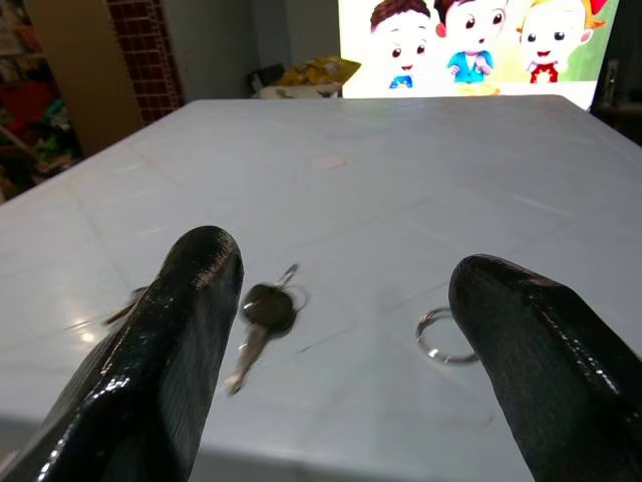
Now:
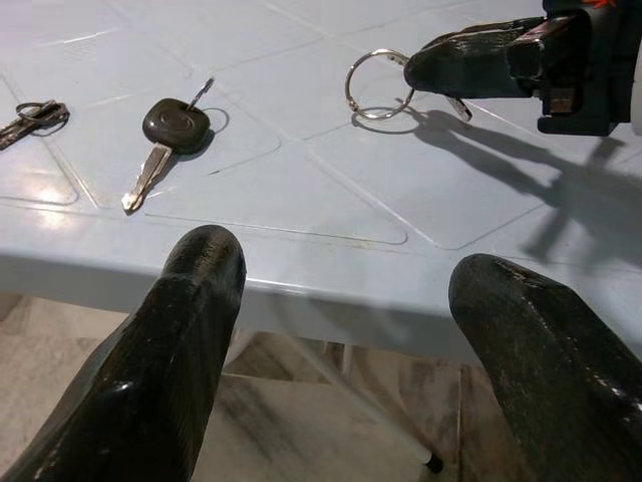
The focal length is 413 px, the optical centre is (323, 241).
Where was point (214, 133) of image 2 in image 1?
[296, 311]
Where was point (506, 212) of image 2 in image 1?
hidden
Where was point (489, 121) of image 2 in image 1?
hidden
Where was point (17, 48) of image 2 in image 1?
[129, 241]
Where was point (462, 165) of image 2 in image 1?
hidden
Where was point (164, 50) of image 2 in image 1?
[244, 238]
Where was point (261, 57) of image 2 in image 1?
[325, 242]
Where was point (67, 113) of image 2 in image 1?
hidden
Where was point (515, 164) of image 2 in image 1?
hidden
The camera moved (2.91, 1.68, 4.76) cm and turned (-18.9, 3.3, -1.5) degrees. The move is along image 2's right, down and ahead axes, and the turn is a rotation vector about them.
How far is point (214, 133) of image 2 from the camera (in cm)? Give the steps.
Match in image 1: (296, 311)
Lens distortion: small
Corrected for the turn = (296, 311) rotated by (18.9, -3.3, 1.5) degrees = (272, 172)
Parallax in x = 272 - 214 = 58 px
Pixels from centre = 272 - 323 = -51 px
Depth = (focal length × move right - pixels from centre × move ahead) / parallax = (413 × 2.91 - (-51) × 4.76) / 58 = (1201.83 - (-242.76)) / 58 = 1444.59 / 58 = 24.9 cm
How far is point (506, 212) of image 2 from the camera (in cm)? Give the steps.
Match in image 1: hidden, so can't triangulate
Depth ≈ 19.5 cm
